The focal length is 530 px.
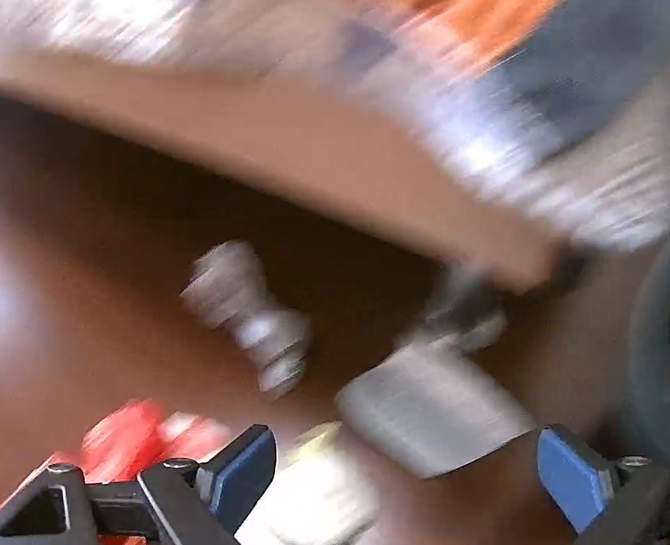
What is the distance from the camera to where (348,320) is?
0.51 m

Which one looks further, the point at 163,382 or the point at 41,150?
the point at 41,150

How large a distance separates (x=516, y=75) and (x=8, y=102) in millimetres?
1045

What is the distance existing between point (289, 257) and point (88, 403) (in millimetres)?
259

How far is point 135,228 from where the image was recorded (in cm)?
61.3

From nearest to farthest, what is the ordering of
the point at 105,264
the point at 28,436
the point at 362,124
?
the point at 362,124, the point at 28,436, the point at 105,264

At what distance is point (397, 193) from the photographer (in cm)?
33.9

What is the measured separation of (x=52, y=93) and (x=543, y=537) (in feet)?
2.05

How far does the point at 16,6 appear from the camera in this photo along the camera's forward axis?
0.37m

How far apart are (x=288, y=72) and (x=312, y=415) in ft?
0.91

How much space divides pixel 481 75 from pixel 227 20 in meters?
0.15

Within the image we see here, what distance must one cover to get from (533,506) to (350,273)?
0.30 metres

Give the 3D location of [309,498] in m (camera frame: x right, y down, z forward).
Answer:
(-0.023, 0.173, 0.387)

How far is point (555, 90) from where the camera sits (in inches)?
7.31

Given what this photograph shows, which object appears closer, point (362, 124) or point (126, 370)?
point (362, 124)

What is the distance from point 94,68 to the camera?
1.344 feet

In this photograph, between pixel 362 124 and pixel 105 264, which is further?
pixel 105 264

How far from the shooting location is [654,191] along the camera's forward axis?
0.18 metres

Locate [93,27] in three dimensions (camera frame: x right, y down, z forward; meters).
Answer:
(-0.178, -0.175, 0.325)

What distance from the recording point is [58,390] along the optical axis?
0.45 meters

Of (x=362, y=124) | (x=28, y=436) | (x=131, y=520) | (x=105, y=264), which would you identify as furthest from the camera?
(x=105, y=264)

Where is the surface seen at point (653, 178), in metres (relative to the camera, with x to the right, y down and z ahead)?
(0.120, -0.038, 0.176)

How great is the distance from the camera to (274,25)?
261 millimetres
